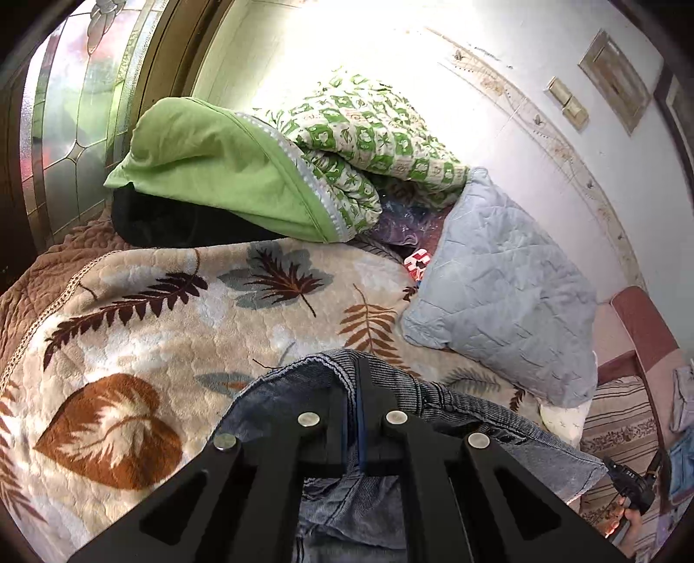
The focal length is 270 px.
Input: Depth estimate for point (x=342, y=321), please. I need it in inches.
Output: 15.2 inches
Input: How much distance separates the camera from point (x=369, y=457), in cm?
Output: 6.4 centimeters
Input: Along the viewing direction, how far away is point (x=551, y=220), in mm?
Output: 663 millimeters
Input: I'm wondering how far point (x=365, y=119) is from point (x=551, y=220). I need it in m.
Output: 0.723 meters
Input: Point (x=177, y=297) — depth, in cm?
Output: 27.0 centimeters
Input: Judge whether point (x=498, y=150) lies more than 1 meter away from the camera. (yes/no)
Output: No
